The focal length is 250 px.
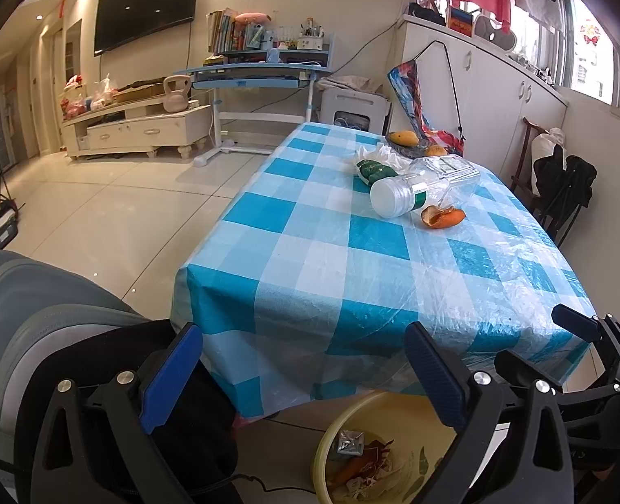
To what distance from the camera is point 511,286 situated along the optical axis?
7.42 inches

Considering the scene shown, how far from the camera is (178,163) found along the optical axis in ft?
4.36

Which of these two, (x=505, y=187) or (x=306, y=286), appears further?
(x=505, y=187)

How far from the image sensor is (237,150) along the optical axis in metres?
1.46

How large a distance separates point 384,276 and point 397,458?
0.42 metres

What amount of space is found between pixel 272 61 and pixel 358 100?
1.650ft

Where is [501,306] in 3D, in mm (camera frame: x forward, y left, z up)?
(166, -165, -46)

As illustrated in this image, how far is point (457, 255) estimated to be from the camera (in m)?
0.21

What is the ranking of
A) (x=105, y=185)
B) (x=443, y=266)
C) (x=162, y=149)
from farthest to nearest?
(x=162, y=149) → (x=105, y=185) → (x=443, y=266)

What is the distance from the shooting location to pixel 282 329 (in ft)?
0.55

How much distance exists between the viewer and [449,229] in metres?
0.25

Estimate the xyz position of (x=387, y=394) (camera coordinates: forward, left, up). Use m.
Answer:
(0.272, -0.100, -0.180)

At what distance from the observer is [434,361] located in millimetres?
79

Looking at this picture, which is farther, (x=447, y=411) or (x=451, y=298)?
(x=451, y=298)

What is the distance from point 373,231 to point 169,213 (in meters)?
0.98

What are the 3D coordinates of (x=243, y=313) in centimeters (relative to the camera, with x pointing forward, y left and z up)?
(16.5, 4.5, -4.2)

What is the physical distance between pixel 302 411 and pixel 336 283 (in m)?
0.43

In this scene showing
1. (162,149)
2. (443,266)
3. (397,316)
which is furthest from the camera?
(162,149)

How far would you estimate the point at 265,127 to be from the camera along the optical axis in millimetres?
1511

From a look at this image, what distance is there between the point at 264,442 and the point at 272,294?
432mm

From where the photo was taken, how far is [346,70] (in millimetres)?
1209

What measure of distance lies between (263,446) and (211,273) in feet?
1.44

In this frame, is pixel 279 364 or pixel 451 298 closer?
pixel 451 298
